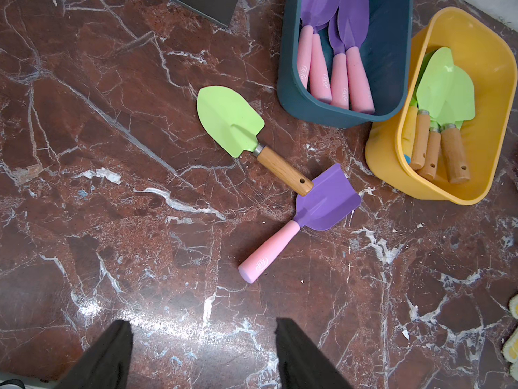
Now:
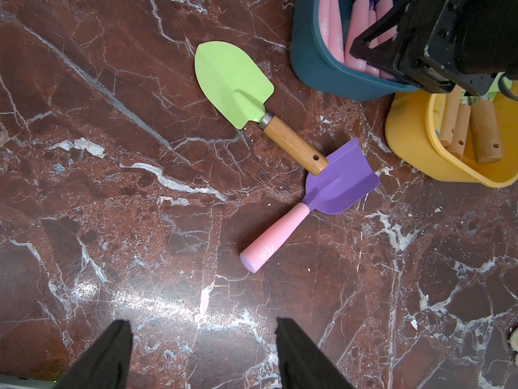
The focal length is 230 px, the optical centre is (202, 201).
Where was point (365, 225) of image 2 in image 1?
[352, 240]
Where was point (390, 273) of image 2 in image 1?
[379, 285]
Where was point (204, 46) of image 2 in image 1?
[204, 90]
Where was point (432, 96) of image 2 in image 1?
[400, 126]
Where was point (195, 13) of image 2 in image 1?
[197, 64]
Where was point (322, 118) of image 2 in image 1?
[309, 146]
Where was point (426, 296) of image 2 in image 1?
[415, 307]
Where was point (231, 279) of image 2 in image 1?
[231, 290]
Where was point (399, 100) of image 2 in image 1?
[374, 130]
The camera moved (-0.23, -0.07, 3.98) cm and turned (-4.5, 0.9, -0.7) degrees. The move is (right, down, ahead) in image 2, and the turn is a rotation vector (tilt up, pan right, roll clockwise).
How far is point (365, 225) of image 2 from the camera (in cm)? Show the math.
Match in image 1: (352, 240)
Lens distortion: small
Corrected for the turn = (352, 240) rotated by (4.5, -0.9, 0.7) degrees = (345, 223)
Shift in x = 345 − 365 = -20 px
Pixels from centre = 345 − 202 = 143 px
Depth = (focal length × move right − pixels from centre × move ahead) / shift = (230 × (-0.23) − 143 × 3.98) / (-20) = (-52.9 − 569.14) / (-20) = -622.04 / (-20) = 31.1 cm
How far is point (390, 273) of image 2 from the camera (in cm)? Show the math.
Match in image 1: (379, 285)
Lens distortion: small
Corrected for the turn = (379, 285) rotated by (4.5, -0.9, 0.7) degrees = (368, 266)
Shift in x = 368 − 390 = -22 px
Pixels from centre = 368 − 202 = 166 px
Depth = (focal length × move right − pixels from centre × move ahead) / shift = (230 × (-0.23) − 166 × 3.98) / (-22) = (-52.9 − 660.68) / (-22) = -713.58 / (-22) = 32.4 cm
